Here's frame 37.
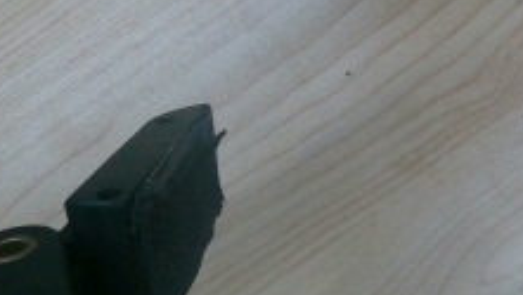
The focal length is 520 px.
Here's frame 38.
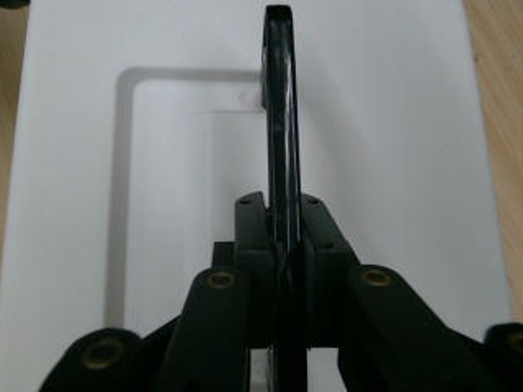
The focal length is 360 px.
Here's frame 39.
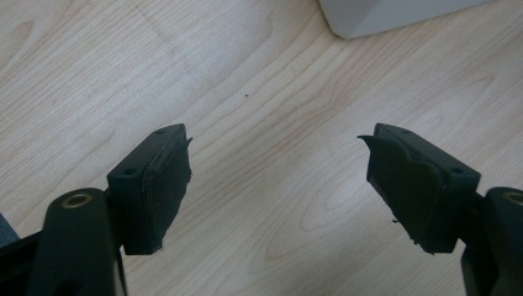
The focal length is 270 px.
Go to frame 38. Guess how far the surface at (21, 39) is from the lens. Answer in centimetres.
31.6 cm
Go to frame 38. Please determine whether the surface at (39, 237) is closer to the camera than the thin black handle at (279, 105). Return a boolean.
false
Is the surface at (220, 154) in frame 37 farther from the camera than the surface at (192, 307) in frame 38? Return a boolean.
true
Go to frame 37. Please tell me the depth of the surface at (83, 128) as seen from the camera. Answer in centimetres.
21.2 cm
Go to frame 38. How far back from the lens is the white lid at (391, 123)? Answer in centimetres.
17.9 cm
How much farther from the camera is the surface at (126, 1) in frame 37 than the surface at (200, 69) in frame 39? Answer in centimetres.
3.0 cm
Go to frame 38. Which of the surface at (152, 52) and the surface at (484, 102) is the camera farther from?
the surface at (484, 102)
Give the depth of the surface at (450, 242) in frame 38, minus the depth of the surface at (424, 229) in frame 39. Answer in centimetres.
9.1 cm
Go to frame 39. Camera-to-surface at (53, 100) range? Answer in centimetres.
18.1 cm
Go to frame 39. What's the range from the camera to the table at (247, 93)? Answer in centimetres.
18.7 cm
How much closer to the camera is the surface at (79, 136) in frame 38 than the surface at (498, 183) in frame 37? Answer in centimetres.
2.6 cm
